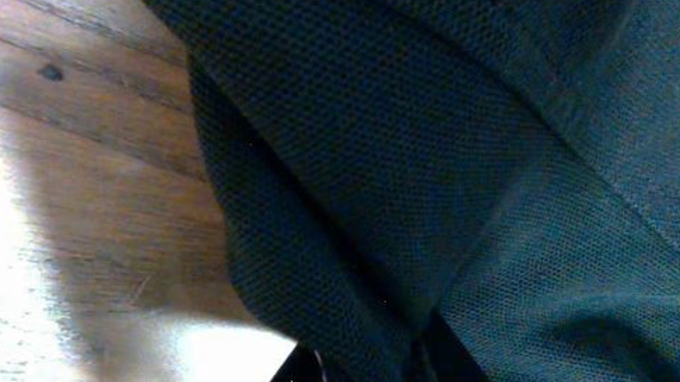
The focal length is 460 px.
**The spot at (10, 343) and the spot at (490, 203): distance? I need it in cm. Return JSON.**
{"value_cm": 9.0}

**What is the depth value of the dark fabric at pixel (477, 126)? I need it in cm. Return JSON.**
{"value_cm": 7.5}

